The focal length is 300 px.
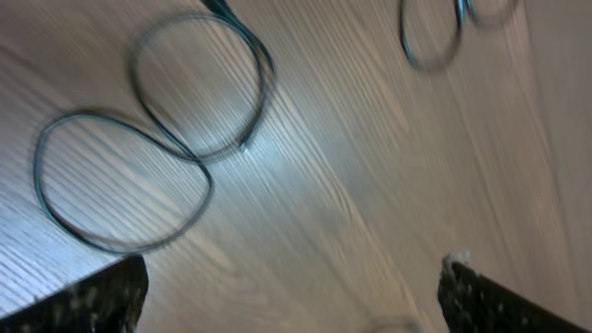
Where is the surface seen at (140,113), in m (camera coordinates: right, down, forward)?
(-0.142, -0.049, 0.270)

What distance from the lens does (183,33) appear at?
269 millimetres

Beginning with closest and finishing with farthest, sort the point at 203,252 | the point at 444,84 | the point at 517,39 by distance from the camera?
the point at 203,252 < the point at 444,84 < the point at 517,39

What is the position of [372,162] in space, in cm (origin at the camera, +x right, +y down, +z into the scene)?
(9.7, -0.6, 39.0)

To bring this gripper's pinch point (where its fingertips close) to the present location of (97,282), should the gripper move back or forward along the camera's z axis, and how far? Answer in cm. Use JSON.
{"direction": "back", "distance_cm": 2.2}

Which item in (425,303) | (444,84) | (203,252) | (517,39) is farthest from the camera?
(425,303)

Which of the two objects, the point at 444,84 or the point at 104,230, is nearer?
the point at 104,230

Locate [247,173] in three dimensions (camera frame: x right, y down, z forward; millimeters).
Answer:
(-53, 7, 325)

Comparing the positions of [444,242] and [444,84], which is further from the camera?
[444,242]

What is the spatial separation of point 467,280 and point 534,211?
65.0 centimetres

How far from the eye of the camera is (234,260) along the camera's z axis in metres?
0.345

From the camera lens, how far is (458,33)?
395 millimetres

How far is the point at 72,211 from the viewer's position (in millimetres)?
268

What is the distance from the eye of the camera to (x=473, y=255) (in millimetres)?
532

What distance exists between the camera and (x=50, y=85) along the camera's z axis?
240 millimetres

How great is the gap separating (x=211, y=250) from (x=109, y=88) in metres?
0.188

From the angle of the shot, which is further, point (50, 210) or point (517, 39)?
point (517, 39)

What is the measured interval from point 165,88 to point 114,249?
0.535 ft

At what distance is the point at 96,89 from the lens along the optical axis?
0.830ft

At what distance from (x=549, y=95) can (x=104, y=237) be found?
66.0 cm

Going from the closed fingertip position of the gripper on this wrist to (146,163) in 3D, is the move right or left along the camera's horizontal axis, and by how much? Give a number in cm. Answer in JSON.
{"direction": "left", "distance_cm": 14.1}

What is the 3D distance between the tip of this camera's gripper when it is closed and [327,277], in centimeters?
33.5

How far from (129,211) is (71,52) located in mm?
145

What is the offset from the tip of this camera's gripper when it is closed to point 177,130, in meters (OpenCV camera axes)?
(-0.114, -0.068, 0.192)

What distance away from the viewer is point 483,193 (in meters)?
0.501

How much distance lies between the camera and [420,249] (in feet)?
1.540

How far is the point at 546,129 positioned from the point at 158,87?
624 mm
